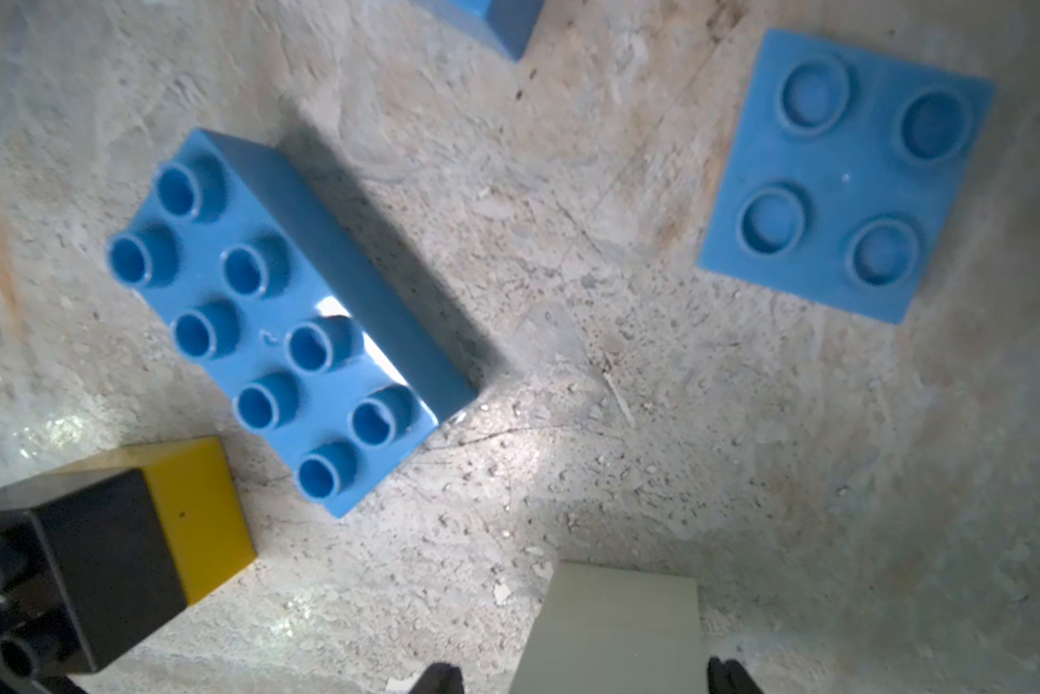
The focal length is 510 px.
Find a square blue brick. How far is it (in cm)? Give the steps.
Position in the image: (858, 130)
Edges: (733, 142), (950, 205)
Size in the image = sqrt((950 - 733)^2 + (205 - 142)^2) = 226 px
True size ≈ 3.2 cm
Distance from the camera = focal length * true size / size in the image = 510 * 3.2 / 226 = 7.2 cm
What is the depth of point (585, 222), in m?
0.096
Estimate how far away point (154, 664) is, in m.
0.145
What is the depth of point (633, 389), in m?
0.103
